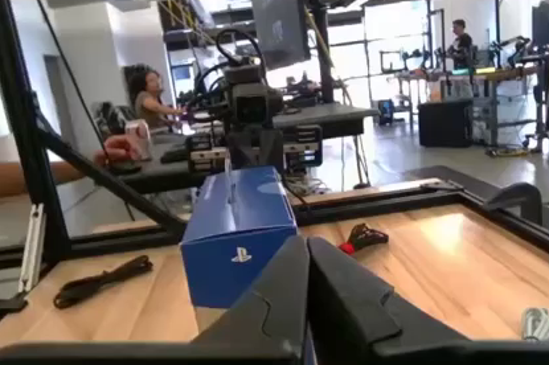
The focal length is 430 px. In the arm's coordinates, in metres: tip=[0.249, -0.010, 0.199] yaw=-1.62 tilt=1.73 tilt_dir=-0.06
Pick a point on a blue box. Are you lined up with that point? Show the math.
Blue box: pixel (240, 249)
Going straight down, the gripper lands: below the picture
Gap right in the picture ≈ -0.032 m
Gap up in the picture ≈ 0.119 m
Picture right, in the arm's axes = (cos(yaw), sin(yaw)) = (cos(-1.62), sin(-1.62)) = (-0.049, -0.999)
Picture up, in the arm's axes = (-sin(yaw), cos(yaw)) = (0.999, -0.049)
Move = gap right × picture right + gap up × picture up = -0.032 × (-0.049, -0.999) + 0.119 × (0.999, -0.049) = (0.120, 0.026) m
Goal = tip + move = (0.249, -0.010) + (0.120, 0.026) = (0.369, 0.016) m
Length of the move = √(0.120² + 0.026²) = 0.123 m
Lined up (within 0.02 m)? 0.123 ≥ 0.02, so no
